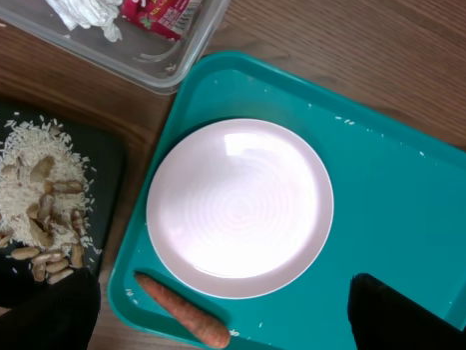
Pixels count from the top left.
Suppose the teal serving tray at x=431, y=206 gets bumped leftward in the photo. Does that move it toward the centre?
=> yes
If you cut the picture in two and binned the half with the part of the teal serving tray at x=431, y=206, which half, left or right, did you bin?
=> right
